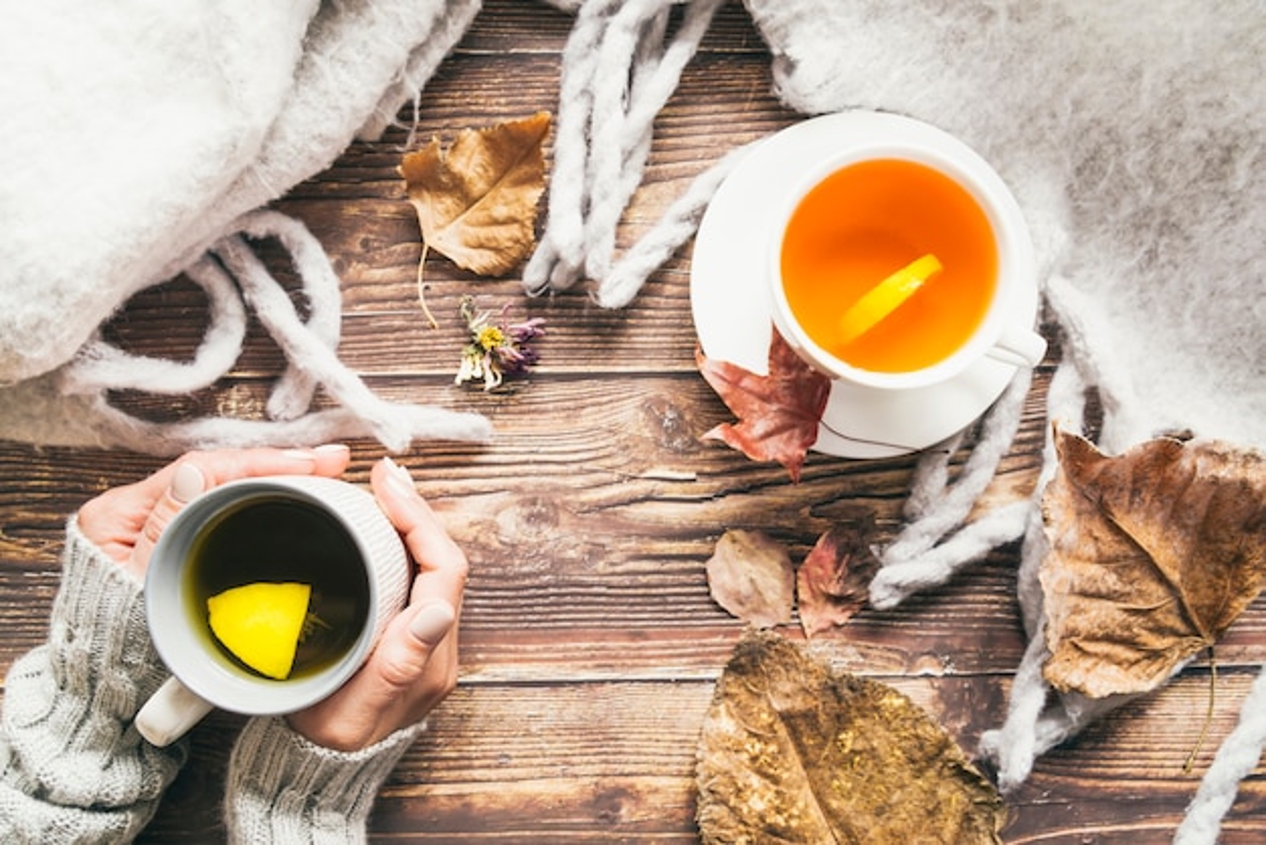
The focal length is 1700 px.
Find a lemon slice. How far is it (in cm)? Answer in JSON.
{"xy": [261, 625], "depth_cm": 64.5}
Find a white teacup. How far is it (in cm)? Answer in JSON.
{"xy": [902, 209], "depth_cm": 68.8}
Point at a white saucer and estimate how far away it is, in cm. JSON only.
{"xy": [751, 314], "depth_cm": 71.8}
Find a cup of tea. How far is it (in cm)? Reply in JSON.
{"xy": [902, 261], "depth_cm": 69.3}
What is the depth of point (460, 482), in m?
0.75
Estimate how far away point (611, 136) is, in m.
0.73
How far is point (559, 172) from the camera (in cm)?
73.9
